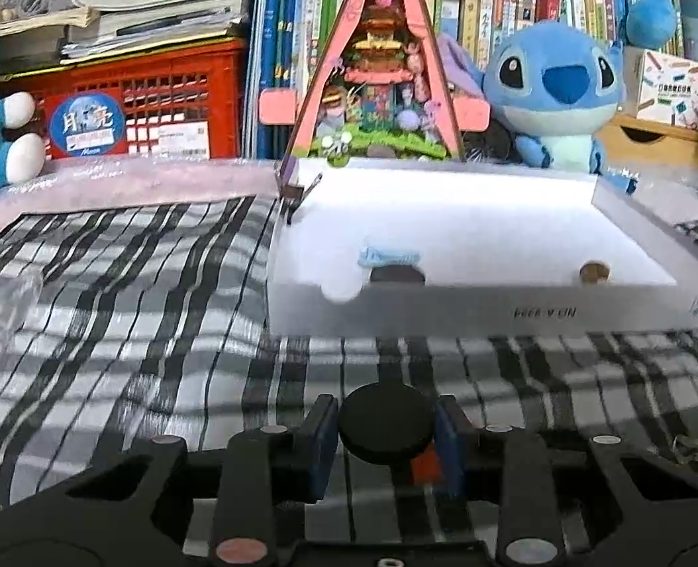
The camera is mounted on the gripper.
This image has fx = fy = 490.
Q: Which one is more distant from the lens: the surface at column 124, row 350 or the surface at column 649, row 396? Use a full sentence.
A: From the camera's viewpoint, the farther of the surface at column 124, row 350 and the surface at column 649, row 396 is the surface at column 124, row 350.
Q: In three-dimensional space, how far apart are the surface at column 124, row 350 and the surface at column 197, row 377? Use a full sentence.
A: The surface at column 124, row 350 and the surface at column 197, row 377 sit about 54mm from each other.
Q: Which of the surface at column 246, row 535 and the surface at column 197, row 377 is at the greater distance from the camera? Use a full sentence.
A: Seen from the camera, of the surface at column 246, row 535 and the surface at column 197, row 377 the further one is the surface at column 197, row 377.
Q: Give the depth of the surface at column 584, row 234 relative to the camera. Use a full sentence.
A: Measured from the camera, the surface at column 584, row 234 is 385mm away.
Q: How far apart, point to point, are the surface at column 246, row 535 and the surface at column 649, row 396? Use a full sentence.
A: The straight-line distance between the surface at column 246, row 535 and the surface at column 649, row 396 is 221mm.
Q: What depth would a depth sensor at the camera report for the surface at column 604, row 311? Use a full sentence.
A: The camera sees the surface at column 604, row 311 at a depth of 253mm.
